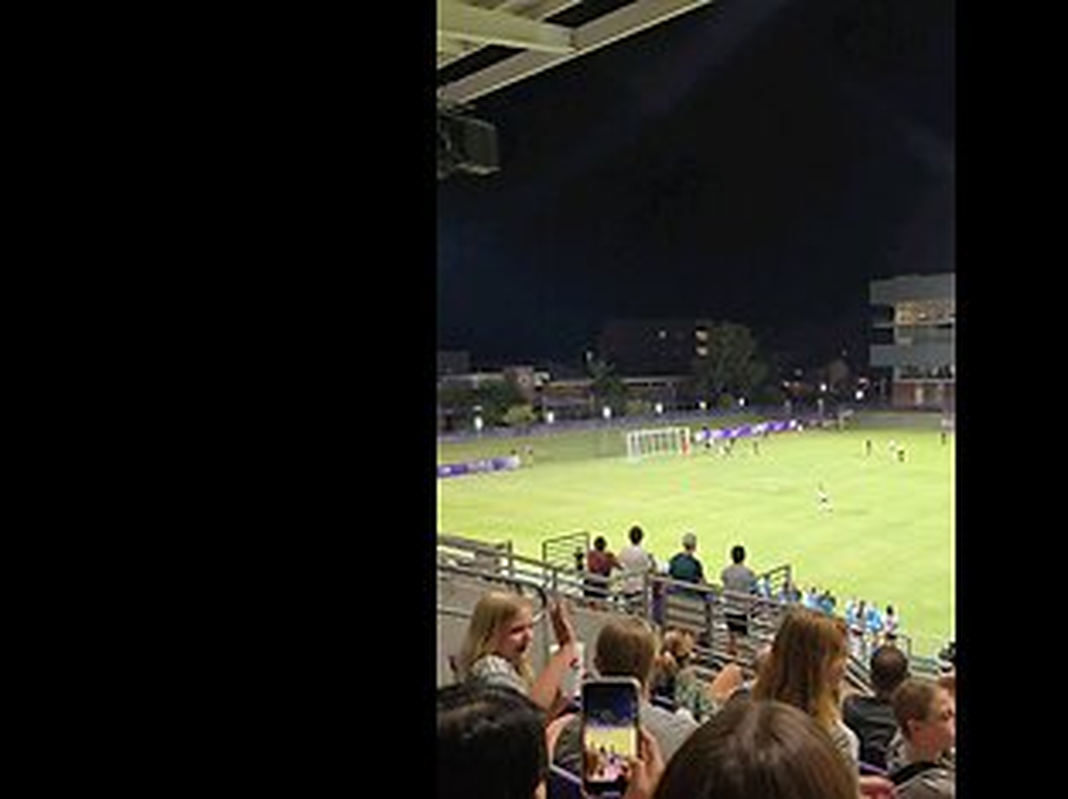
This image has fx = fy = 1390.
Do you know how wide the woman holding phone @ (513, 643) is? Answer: roughly 0.41 m
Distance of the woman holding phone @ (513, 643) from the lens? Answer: roughly 4.52 m
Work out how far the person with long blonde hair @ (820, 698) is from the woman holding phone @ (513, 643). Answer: roughly 1.05 m
